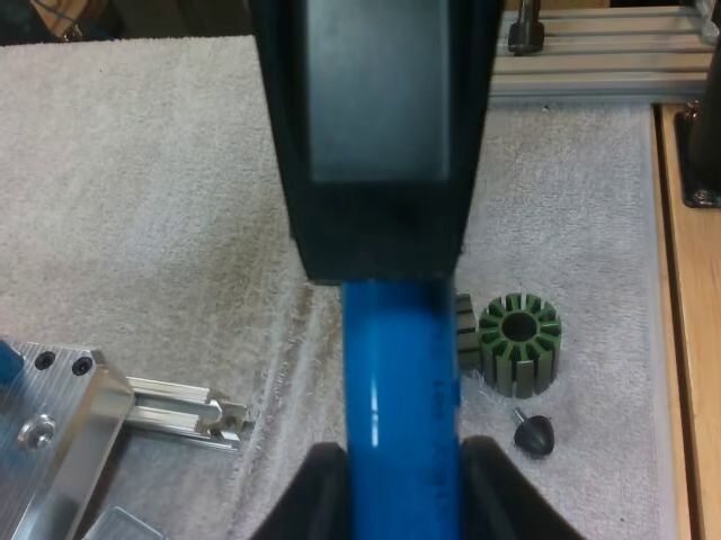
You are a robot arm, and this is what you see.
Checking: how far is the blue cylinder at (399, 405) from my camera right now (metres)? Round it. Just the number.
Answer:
0.11
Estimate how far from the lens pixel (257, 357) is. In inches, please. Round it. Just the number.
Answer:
16
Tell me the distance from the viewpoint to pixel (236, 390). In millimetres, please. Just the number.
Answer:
384
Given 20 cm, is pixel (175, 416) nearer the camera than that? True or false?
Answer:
false
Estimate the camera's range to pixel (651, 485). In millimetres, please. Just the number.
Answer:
321
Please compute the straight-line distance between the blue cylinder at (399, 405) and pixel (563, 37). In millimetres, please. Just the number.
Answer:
449
